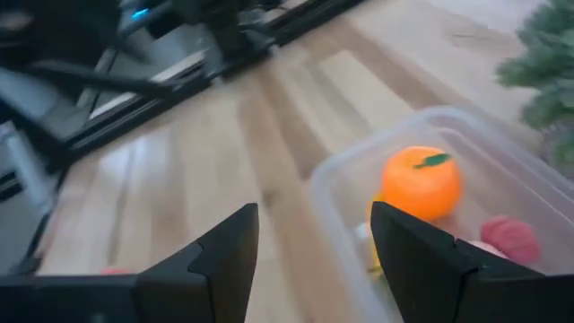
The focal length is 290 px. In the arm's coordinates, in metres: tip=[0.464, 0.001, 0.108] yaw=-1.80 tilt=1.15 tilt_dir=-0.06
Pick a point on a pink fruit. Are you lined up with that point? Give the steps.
Pink fruit: pixel (507, 233)
Spot straight below the gripper: (370, 310)
Error right in the image ≈ 0.088 m
Error up in the image ≈ 0.025 m
Image right, in the arm's axes = (cos(yaw), sin(yaw)) = (cos(-1.80), sin(-1.80)) = (-0.227, -0.974)
Image up, in the arm's axes = (-sin(yaw), cos(yaw)) = (0.974, -0.227)
Move = error right * image right + error up * image up = 0.088 * (-0.227, -0.974) + 0.025 * (0.974, -0.227) = (0.004, -0.091) m
Goal = tip + move = (0.464, 0.001) + (0.004, -0.091) = (0.468, -0.090) m
Length of the move = sqrt(0.004^2 + (-0.091)^2) = 0.091 m
Lined up (within 0.02 m)? 0.091 >= 0.02, so no
